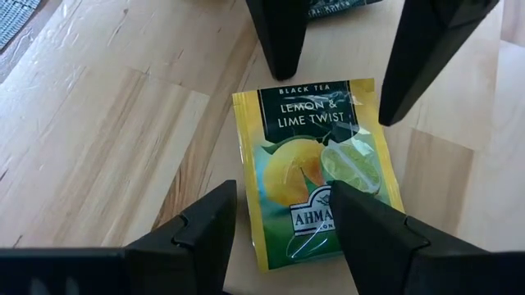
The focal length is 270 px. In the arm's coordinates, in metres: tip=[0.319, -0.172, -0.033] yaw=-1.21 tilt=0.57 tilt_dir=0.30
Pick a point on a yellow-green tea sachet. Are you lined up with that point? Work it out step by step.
Yellow-green tea sachet: pixel (323, 171)
Where the gripper would land: (289, 195)
Offset right in the picture ≈ 0.014 m
Offset up in the picture ≈ 0.009 m
Picture right, in the arm's axes = (cos(yaw), sin(yaw)) = (cos(-1.21), sin(-1.21)) = (0.353, -0.936)
Picture up, in the arm's axes = (-sin(yaw), cos(yaw)) = (0.936, 0.353)
Move = offset right × picture right + offset up × picture up = 0.014 × (0.353, -0.936) + 0.009 × (0.936, 0.353) = (0.013, -0.010) m
New position = tip + move = (0.319, -0.172) + (0.013, -0.010) = (0.332, -0.182) m
Distance to move = √(0.013² + (-0.010)²) = 0.016 m
Lined up (within 0.02 m)? 0.016 < 0.02, so yes
